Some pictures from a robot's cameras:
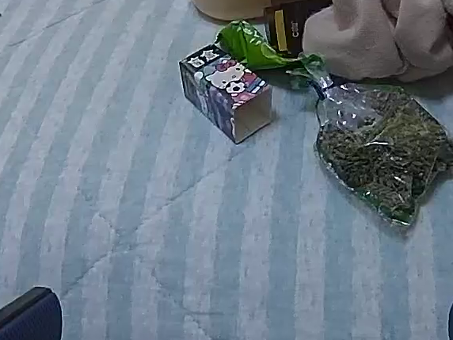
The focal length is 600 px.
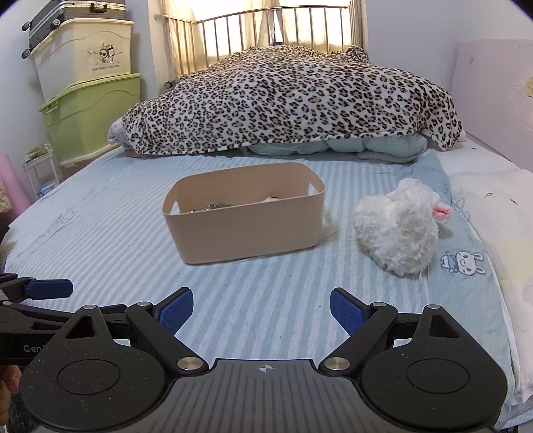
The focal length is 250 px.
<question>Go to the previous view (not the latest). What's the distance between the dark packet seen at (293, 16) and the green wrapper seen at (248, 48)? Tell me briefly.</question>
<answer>From the dark packet seen at (293, 16) to the green wrapper seen at (248, 48) it is 3.0cm.</answer>
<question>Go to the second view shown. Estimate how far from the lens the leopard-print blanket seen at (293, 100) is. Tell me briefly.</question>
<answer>Measured from the camera, the leopard-print blanket seen at (293, 100) is 77.1cm away.</answer>
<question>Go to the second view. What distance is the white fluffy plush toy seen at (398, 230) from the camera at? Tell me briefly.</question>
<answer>The white fluffy plush toy seen at (398, 230) sits 36.8cm from the camera.</answer>
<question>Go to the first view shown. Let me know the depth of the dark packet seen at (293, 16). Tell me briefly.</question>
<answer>The dark packet seen at (293, 16) has a depth from the camera of 31.1cm.</answer>
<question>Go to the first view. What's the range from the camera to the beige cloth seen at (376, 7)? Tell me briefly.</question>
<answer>The camera sees the beige cloth seen at (376, 7) at a depth of 27.8cm.</answer>
